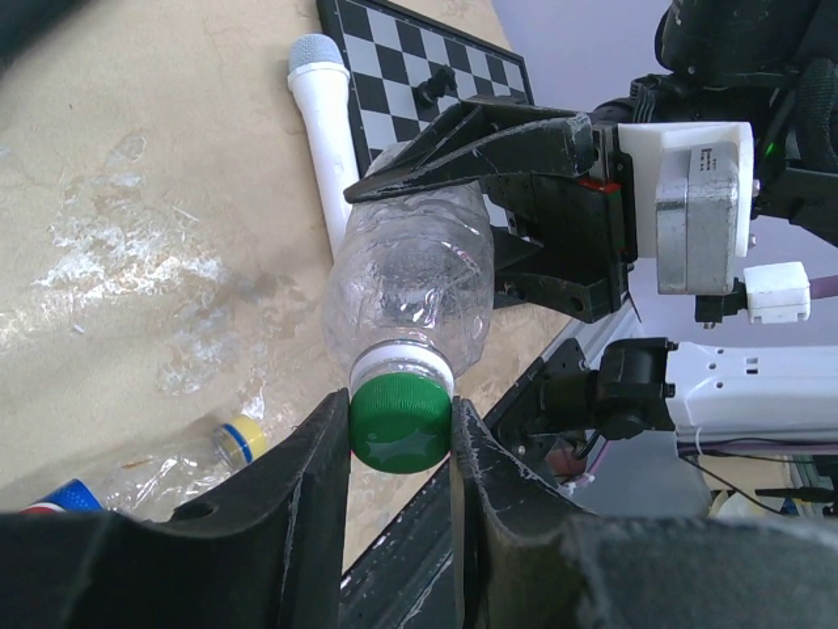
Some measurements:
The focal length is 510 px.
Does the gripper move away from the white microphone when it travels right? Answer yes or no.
Yes.

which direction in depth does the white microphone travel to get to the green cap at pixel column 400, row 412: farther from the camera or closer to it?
closer

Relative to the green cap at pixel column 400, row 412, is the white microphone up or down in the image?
up

